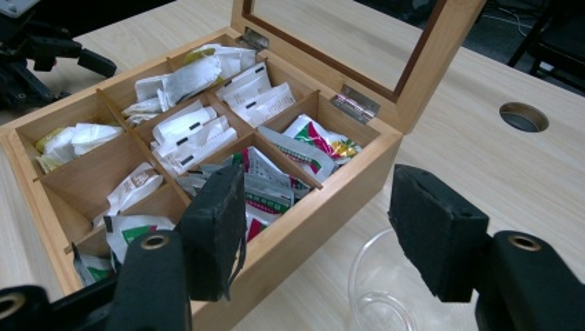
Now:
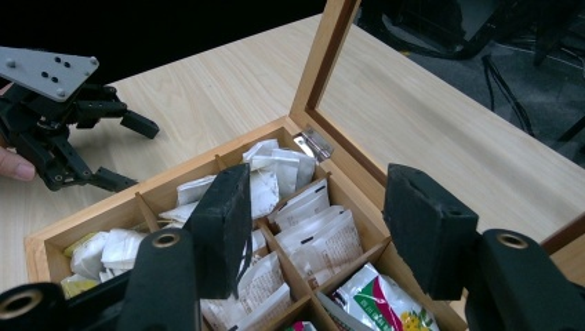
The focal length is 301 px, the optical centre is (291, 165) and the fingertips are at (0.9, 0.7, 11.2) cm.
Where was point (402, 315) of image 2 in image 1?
[333, 143]
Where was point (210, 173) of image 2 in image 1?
[165, 72]
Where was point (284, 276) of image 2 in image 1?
[231, 126]
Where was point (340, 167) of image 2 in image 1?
[276, 53]
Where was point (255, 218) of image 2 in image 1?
[203, 89]
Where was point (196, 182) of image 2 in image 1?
[152, 78]
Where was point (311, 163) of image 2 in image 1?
[252, 56]
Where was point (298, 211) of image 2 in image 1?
[243, 90]
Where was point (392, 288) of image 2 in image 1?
[324, 129]
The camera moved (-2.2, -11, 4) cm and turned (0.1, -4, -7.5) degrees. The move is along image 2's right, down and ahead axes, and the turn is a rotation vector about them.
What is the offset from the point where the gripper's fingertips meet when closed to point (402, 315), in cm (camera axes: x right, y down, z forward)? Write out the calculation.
Same point in image 1: (333, 143)
Lens distortion: small
Without the rotation = (333, 143) rotated by (-0.1, 4, 7.5) degrees = (357, 150)
Shift in y = 150 - 315 = -165 px
Pixels from centre = 150 - 165 = -15 px
Depth = (focal length · move down - pixels from centre · move ahead) / shift = (301 · (-11) - (-15) · 4) / (-165) = (-3311 - (-60)) / (-165) = -3251 / (-165) = 19.7 cm
Right of the camera = (x - centre x) · depth / focal length = (402 - 291) · 19.7 / 301 = 7.3 cm
Down from the camera = (y - centre y) · depth / focal length = (315 - 165) · 19.7 / 301 = 9.8 cm
From the fingertips = (right, down, depth) - fingertips = (7.3, 9.8, 19.7) - (0.9, 0.7, 11.2) = (6.4, 9.1, 8.5) cm
Between the fingers? no
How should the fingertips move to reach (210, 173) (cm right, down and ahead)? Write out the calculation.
Same point in image 1: (165, 72)
Lens distortion: small
Without the rotation = (165, 72) rotated by (-0.1, 4, 7.5) degrees = (202, 61)
Shift in y = 61 - 173 = -112 px
Pixels from centre = 61 - 165 = -104 px
Depth = (focal length · move down - pixels from centre · move ahead) / shift = (301 · (-11) - (-104) · 4) / (-112) = (-3311 - (-416)) / (-112) = -2895 / (-112) = 25.8 cm
Right of the camera = (x - centre x) · depth / focal length = (210 - 291) · 25.8 / 301 = -6.9 cm
Down from the camera = (y - centre y) · depth / focal length = (173 - 165) · 25.8 / 301 = 0.7 cm
From the fingertips = (right, down, depth) - fingertips = (-6.9, 0.7, 25.8) - (0.9, 0.7, 11.2) = (-7.8, 0.0, 14.6) cm
Between the fingers? no
